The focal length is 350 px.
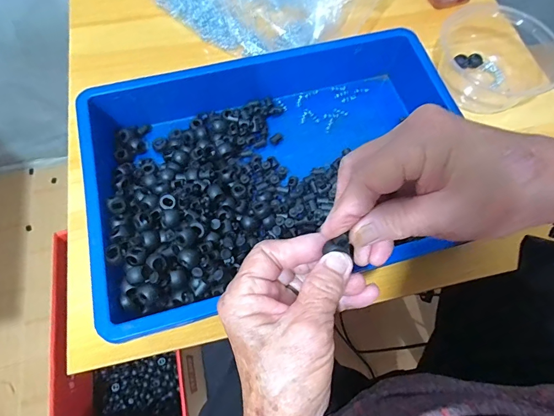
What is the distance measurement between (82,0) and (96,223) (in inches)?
14.65

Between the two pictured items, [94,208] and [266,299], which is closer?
[266,299]

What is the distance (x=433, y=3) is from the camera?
0.50 metres

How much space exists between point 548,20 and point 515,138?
3.364ft

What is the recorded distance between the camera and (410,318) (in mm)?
820

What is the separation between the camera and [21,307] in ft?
2.66

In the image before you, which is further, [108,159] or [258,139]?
[258,139]

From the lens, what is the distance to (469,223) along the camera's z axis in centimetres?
18.3

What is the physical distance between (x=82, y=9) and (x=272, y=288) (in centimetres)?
48.5

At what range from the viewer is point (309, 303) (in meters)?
0.21

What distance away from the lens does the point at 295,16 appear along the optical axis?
42.5cm

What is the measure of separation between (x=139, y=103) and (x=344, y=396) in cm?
42.8

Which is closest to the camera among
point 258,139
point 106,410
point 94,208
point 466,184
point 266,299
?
point 466,184

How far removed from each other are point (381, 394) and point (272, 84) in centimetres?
36.6

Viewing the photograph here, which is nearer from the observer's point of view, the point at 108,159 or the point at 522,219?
the point at 522,219

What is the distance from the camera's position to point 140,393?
68.2cm

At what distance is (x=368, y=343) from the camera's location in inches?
31.15

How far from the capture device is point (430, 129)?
180 millimetres

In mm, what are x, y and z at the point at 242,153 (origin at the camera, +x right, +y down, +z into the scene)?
(-38, -60, 385)

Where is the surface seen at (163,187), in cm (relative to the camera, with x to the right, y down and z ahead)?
(-10.9, -2.0, 33.4)

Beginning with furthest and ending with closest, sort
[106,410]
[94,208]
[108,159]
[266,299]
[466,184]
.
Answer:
[106,410] > [108,159] > [94,208] > [266,299] > [466,184]

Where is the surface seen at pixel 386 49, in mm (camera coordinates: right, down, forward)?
(125, -181, 398)

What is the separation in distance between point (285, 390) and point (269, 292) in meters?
0.06
